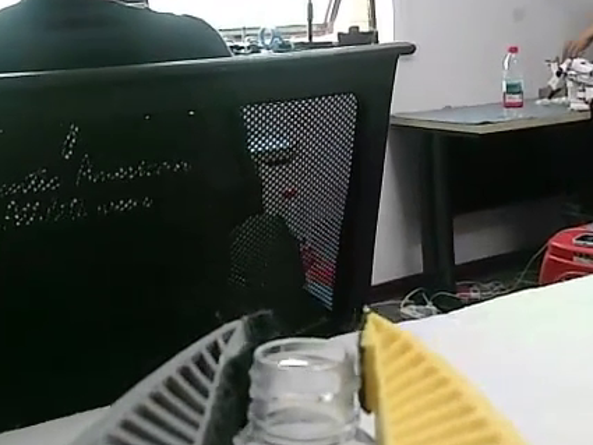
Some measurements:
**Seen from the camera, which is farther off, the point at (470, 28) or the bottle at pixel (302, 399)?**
point at (470, 28)

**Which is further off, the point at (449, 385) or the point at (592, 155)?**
point at (592, 155)

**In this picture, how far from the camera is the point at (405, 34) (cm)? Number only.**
230

